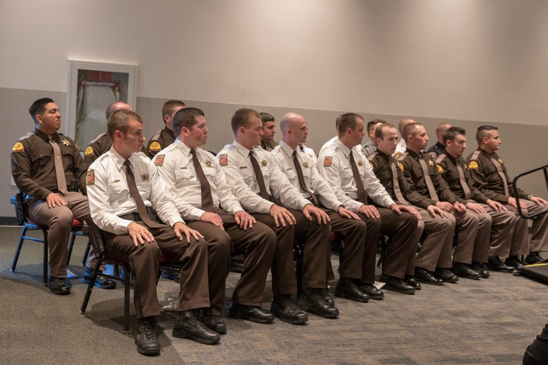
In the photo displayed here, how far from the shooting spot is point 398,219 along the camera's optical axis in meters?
4.73

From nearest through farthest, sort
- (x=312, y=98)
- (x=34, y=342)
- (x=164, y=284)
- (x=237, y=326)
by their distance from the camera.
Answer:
(x=34, y=342) < (x=237, y=326) < (x=164, y=284) < (x=312, y=98)

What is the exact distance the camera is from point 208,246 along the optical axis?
11.3ft

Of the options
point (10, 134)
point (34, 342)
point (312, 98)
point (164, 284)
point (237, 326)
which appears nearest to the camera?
point (34, 342)

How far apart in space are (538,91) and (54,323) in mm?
7430

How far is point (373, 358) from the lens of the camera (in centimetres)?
317

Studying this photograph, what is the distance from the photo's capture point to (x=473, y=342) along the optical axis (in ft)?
11.6

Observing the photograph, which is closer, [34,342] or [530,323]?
[34,342]

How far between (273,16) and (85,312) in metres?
4.55

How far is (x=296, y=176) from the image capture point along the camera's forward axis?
4.55 metres

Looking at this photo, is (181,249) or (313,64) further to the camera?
(313,64)

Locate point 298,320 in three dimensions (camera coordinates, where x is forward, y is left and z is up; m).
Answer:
(3.70, -0.16, -0.89)

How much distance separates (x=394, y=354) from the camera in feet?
10.7

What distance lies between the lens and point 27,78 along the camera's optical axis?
6.14 meters

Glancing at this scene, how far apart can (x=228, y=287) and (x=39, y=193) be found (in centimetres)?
157

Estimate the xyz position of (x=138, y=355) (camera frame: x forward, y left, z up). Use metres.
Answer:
(3.03, 0.71, -0.91)

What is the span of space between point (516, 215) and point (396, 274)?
1.86 m

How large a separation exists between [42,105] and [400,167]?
3152mm

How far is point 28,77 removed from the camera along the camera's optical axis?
6.15 m

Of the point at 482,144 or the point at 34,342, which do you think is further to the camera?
the point at 482,144

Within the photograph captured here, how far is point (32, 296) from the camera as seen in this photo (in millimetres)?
3881

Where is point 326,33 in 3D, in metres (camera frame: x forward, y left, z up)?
(7.25, -0.66, 1.87)

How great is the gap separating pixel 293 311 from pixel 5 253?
2.83 m
